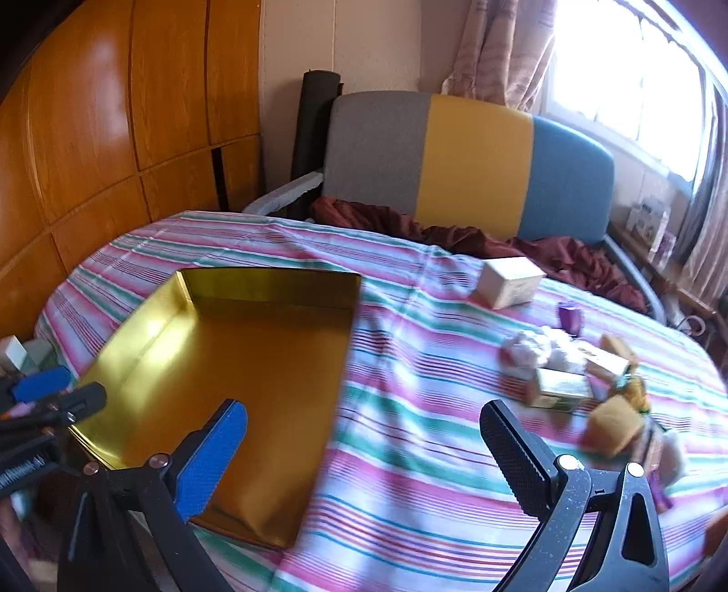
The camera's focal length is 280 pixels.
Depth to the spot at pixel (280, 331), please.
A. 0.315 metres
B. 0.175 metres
A
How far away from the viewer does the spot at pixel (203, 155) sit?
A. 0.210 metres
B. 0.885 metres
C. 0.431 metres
B
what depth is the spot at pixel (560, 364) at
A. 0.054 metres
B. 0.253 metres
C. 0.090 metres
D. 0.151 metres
B
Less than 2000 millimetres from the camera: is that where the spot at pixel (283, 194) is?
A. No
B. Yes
B
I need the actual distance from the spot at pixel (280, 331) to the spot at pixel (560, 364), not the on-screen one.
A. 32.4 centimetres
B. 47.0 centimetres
A
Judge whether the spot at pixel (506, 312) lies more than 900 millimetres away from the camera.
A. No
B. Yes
A
